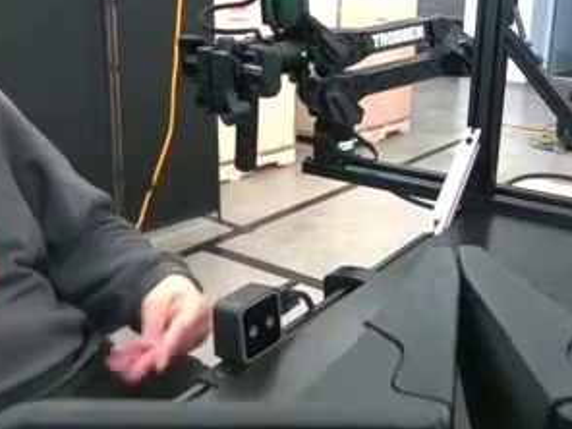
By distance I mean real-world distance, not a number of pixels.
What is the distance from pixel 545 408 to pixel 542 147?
3694 millimetres

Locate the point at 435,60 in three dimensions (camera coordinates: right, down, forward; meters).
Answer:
(0.230, -0.237, 0.927)

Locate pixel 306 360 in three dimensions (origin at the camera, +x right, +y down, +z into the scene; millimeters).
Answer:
(17, 107, 474)

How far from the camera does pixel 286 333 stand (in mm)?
507

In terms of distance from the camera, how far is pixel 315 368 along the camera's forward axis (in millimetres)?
465

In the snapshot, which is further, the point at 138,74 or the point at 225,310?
the point at 138,74

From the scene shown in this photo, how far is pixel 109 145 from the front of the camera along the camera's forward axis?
2.532 m

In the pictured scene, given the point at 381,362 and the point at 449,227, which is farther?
the point at 449,227

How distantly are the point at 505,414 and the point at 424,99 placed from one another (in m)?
5.568

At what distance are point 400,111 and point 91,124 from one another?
273.9cm

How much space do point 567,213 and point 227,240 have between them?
2.222 m

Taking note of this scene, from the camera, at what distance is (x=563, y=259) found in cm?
63.0

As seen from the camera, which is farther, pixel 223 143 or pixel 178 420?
pixel 223 143

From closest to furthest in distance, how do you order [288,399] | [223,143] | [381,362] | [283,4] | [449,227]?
1. [381,362]
2. [288,399]
3. [449,227]
4. [283,4]
5. [223,143]

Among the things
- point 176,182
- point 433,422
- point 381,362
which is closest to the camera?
point 433,422

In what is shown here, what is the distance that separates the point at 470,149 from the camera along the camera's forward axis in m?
0.750

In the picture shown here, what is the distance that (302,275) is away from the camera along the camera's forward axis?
99.36 inches

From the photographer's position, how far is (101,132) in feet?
8.160

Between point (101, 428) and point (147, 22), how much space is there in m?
2.649

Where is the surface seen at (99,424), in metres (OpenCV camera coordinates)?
(-0.010, 0.012, 0.038)

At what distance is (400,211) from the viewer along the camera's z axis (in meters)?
3.192

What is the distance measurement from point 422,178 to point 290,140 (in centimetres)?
290.1

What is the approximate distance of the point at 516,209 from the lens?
2.494 feet
